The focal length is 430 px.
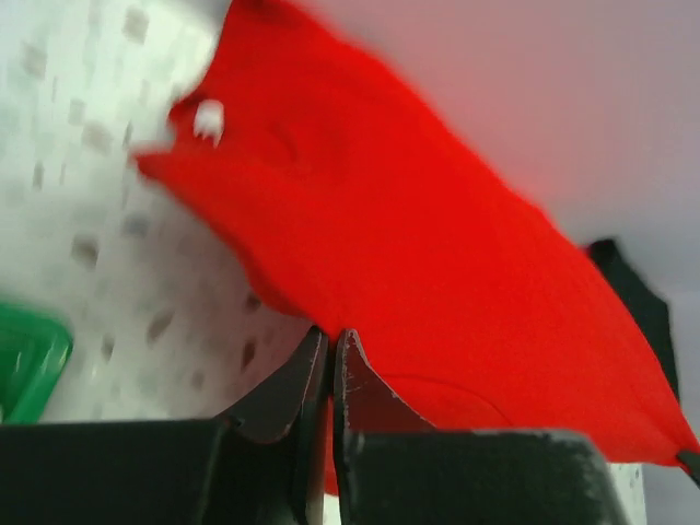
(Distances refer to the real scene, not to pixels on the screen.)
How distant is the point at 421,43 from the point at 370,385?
413mm

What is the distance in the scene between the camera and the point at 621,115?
1.508 ft

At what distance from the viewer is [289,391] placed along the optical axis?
0.090 m

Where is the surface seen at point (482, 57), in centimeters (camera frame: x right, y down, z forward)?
(12.6, -20.8, 42.3)

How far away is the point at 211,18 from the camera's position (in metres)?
0.420

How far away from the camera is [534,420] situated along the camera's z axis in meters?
0.331

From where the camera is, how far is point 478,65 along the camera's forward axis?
431mm

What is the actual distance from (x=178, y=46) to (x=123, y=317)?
25.4cm

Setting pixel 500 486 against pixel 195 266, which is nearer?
pixel 500 486

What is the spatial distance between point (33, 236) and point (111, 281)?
0.056 metres

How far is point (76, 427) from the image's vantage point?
0.034 meters

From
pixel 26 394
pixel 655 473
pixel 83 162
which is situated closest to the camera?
pixel 26 394

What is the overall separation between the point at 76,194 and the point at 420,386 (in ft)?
0.920

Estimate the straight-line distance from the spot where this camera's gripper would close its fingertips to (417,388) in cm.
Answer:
13.8

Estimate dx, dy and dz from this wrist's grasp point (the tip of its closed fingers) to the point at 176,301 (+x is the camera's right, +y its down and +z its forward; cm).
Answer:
(-13.4, 0.3, 18.5)

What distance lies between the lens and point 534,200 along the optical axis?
24.51 inches

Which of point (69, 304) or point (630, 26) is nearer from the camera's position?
point (69, 304)

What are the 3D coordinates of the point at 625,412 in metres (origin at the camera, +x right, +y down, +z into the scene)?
(0.274, 0.150, 0.431)

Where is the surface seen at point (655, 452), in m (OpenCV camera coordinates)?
(0.332, 0.207, 0.468)

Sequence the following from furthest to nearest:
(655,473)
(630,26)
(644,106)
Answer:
(655,473)
(644,106)
(630,26)

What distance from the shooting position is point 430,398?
27.3 centimetres

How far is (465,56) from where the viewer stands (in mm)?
426

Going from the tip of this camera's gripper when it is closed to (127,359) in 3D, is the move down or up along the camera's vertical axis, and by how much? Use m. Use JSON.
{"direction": "down", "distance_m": 0.042}

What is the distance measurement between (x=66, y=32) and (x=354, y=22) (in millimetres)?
245

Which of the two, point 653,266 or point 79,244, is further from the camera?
point 653,266

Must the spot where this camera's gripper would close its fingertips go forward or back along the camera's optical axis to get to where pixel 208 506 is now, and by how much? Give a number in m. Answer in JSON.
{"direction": "back", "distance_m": 0.116}

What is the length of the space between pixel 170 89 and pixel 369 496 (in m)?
0.418
